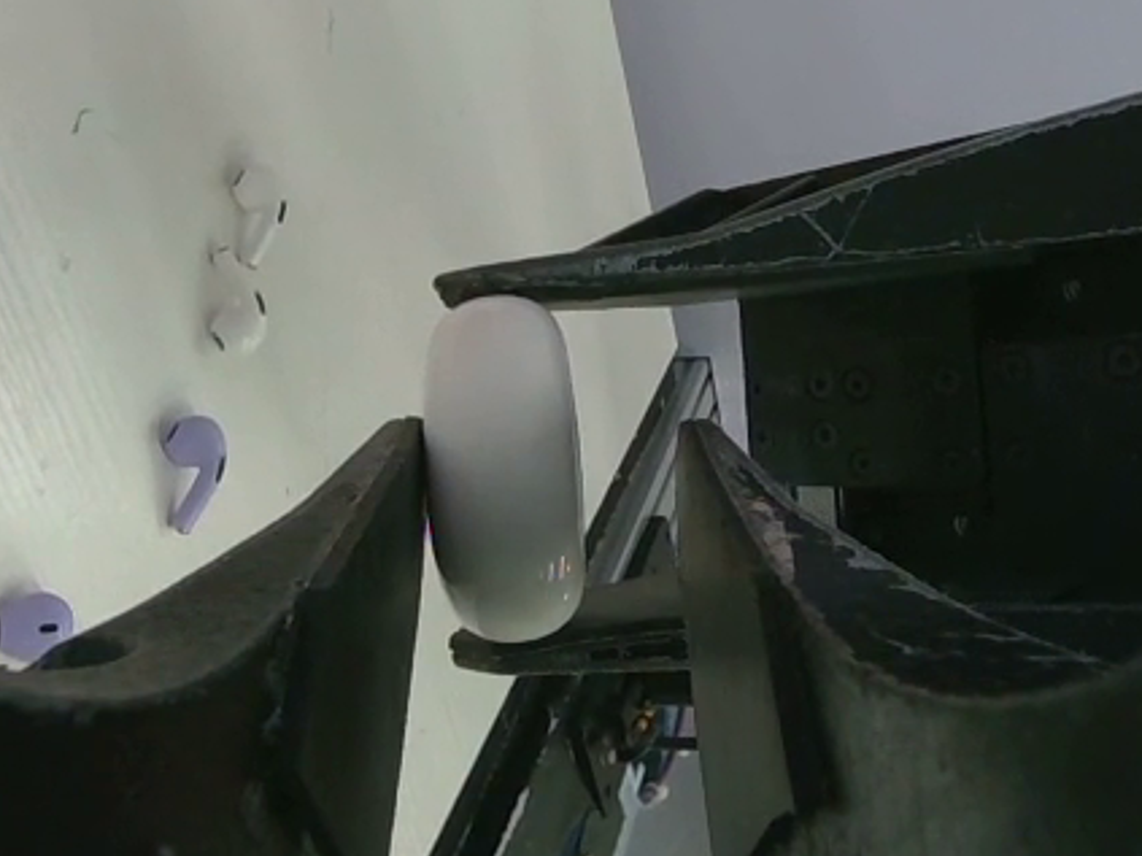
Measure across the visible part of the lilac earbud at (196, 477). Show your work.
Real size ≈ 2.7 cm
Opposite edges: (190, 416), (200, 513)
Apparent size = sqrt((200 - 190)^2 + (513 - 416)^2) = 98 px
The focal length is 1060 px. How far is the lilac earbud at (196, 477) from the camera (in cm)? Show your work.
Depth = focal length * real size / apparent size = 1060 * 2.7 / 98 = 29.2 cm
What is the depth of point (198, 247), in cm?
31.8
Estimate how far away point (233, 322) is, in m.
0.32
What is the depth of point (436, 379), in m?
0.14
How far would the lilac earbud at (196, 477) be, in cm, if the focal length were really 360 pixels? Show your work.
Depth = focal length * real size / apparent size = 360 * 2.7 / 98 = 9.9 cm
